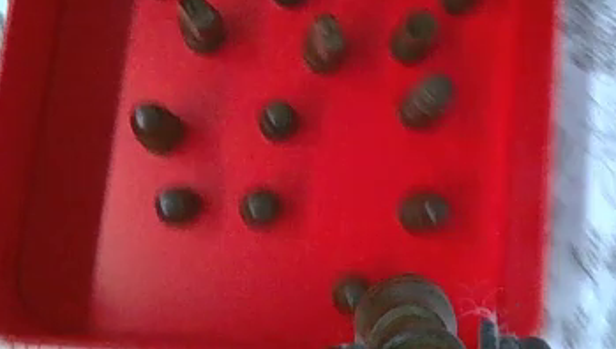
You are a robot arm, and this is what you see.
Next, the distance between the surface at (159, 289) and the surface at (16, 224). Measure in mm. No need to be exact. Answer: Approximately 56 mm
From the camera, how far is the surface at (159, 289)? Measure in mm. No need to be exact. Answer: Approximately 300 mm
What depth does the camera see the surface at (350, 97) at? Measure in mm. No need to be exact. Answer: Approximately 309 mm
how far is the surface at (20, 314) from the surface at (350, 97) in real life
Measure in mm. No need to be exact. Answer: Approximately 144 mm
